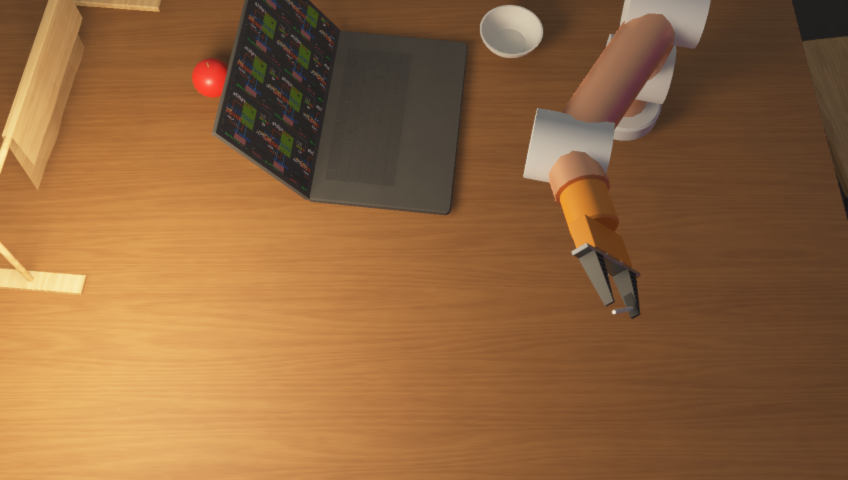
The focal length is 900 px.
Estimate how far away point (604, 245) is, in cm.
107.6
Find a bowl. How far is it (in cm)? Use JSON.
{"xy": [511, 31], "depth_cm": 158.9}
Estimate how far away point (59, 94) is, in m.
1.434
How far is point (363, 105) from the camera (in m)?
1.505
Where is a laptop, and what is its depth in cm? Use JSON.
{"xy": [343, 109], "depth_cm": 150.1}
